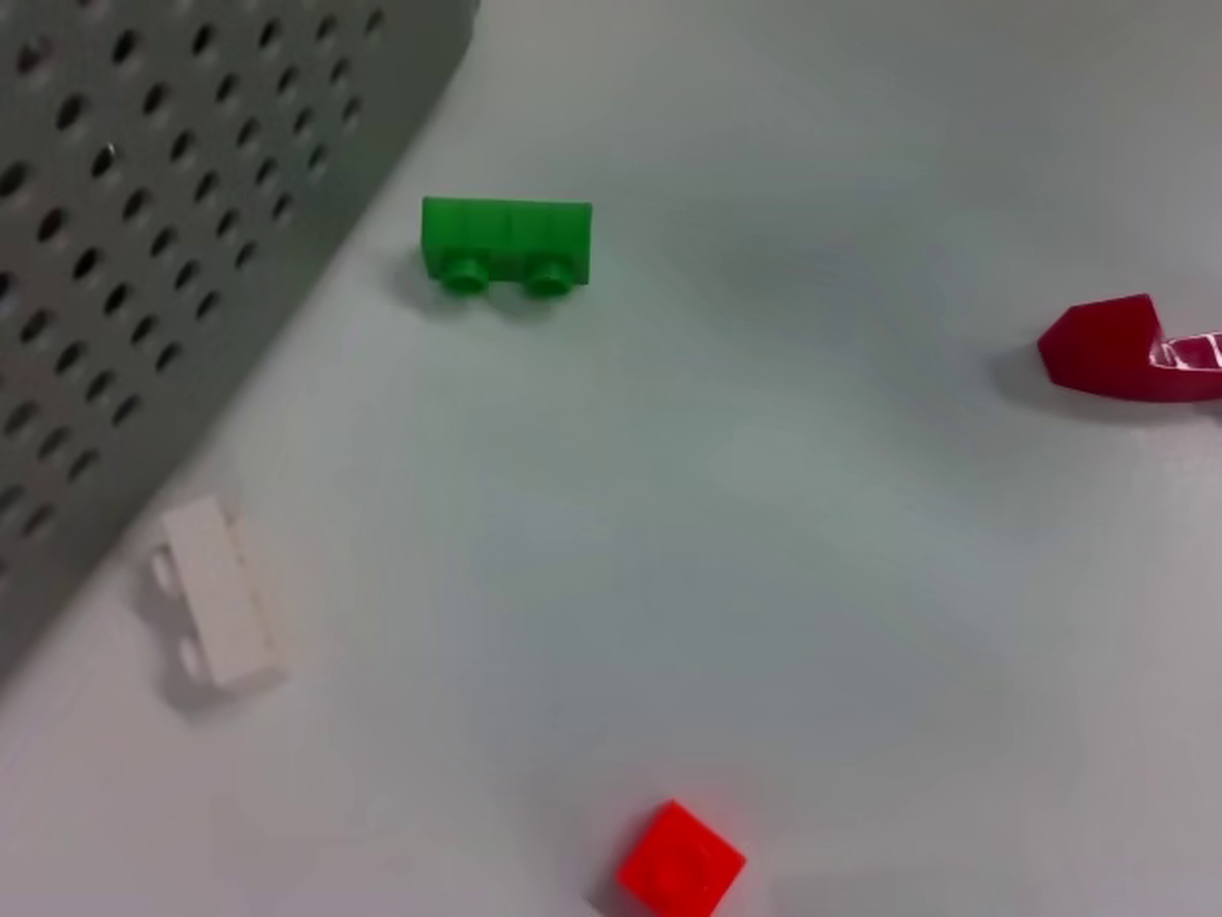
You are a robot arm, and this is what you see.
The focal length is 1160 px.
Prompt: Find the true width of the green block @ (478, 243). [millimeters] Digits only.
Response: 15

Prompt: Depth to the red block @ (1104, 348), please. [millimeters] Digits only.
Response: 211

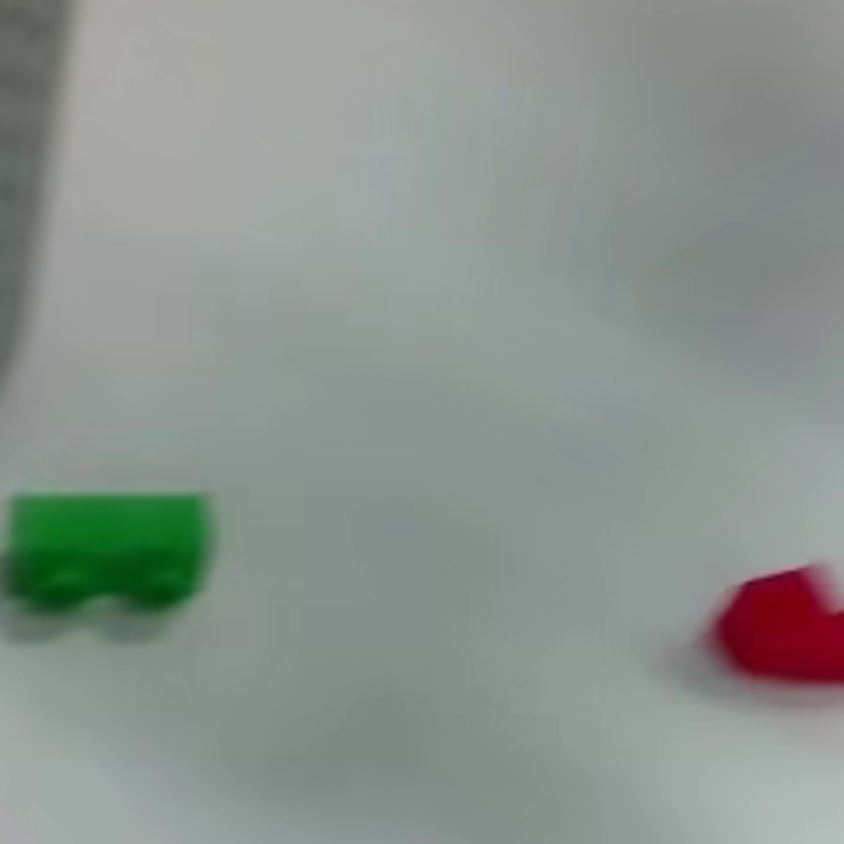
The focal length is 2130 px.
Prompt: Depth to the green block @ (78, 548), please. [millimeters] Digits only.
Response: 329

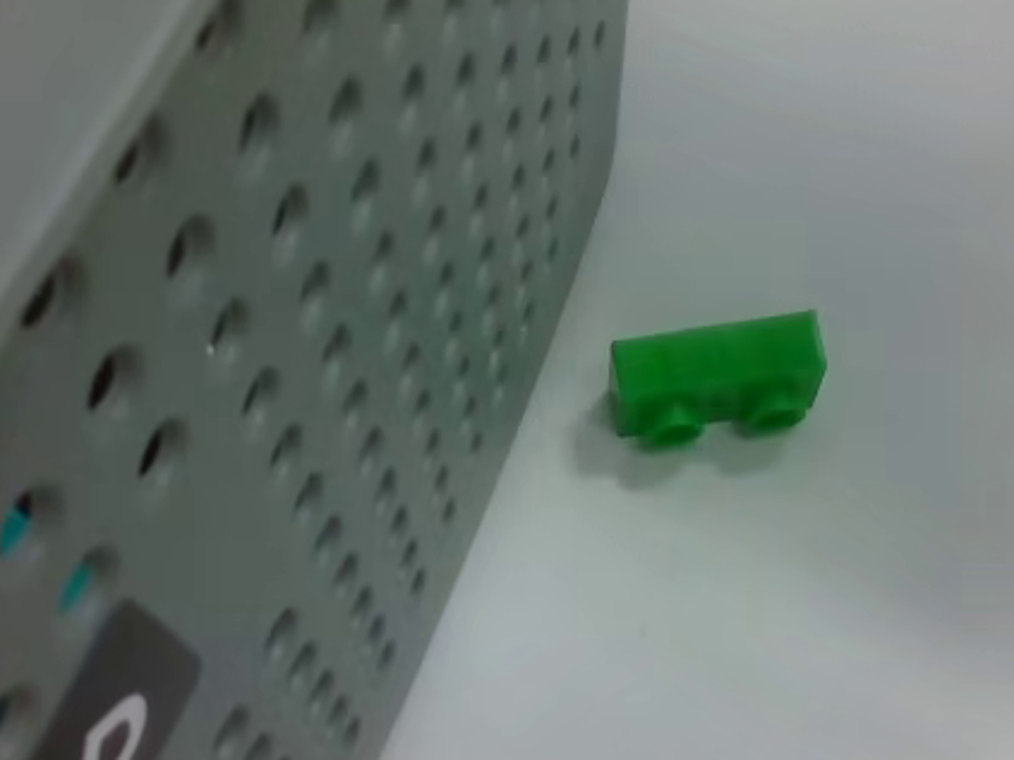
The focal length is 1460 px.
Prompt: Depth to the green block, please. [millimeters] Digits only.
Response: 217

